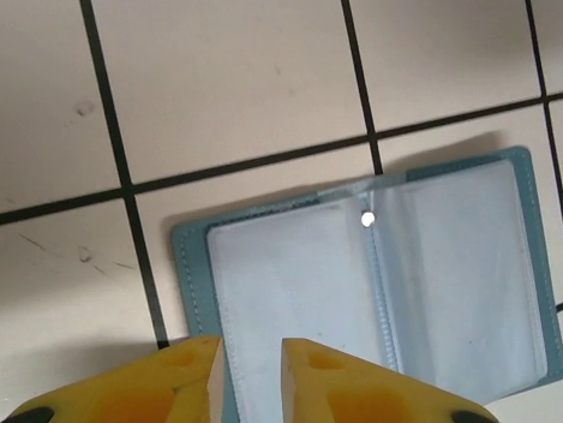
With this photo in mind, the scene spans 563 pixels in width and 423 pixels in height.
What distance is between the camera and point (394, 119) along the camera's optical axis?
200 millimetres

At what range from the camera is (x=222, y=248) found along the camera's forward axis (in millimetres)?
169

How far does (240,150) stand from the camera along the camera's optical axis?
0.571ft

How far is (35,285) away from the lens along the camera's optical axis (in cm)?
14.8

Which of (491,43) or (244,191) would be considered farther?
(491,43)

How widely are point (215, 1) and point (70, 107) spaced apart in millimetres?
65

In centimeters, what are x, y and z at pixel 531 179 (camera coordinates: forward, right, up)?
(21.3, 10.8, 1.4)

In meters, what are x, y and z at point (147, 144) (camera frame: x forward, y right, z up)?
(0.160, -0.046, 0.023)

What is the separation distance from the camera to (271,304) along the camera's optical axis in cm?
17.5

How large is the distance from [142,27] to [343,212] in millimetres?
101

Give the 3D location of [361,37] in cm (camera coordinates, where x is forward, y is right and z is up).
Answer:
(19.2, 3.3, 7.1)

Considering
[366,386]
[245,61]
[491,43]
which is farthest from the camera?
[491,43]

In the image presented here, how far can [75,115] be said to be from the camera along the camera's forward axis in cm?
15.1

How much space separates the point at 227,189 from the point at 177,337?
55 mm

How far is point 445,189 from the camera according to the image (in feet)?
0.671

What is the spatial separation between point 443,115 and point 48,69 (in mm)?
159

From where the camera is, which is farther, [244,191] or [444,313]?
[444,313]

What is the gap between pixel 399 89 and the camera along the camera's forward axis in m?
0.200

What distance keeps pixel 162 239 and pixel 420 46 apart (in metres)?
0.135

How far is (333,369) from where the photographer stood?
0.078 meters

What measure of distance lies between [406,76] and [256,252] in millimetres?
99

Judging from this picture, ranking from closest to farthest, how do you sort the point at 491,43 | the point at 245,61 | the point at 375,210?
the point at 245,61 < the point at 375,210 < the point at 491,43

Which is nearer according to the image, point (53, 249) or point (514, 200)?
point (53, 249)
